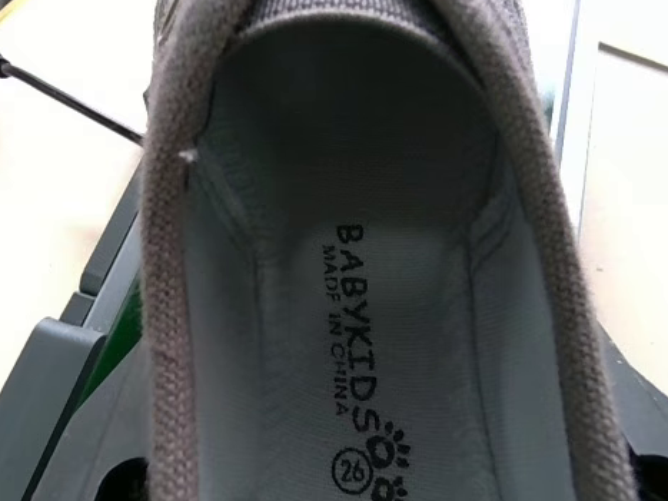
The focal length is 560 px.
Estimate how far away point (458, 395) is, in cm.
9.6
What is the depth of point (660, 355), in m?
0.183
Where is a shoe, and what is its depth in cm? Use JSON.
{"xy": [379, 391], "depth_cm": 10.0}
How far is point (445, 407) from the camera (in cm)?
9.7
